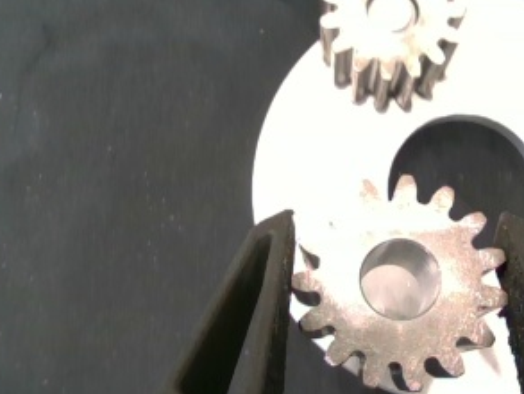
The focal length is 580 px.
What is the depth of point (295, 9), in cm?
20.4
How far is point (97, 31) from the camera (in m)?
0.20
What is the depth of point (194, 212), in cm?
19.6
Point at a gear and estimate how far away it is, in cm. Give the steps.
Pixel: (390, 11)
Edges: (323, 7), (455, 42)
Apparent size = sqrt((455 - 323)^2 + (42 - 7)^2) = 137 px
Actual size: about 4.1 cm
Depth = focal length * actual size / apparent size = 580 * 4.1 / 137 = 17.4 cm
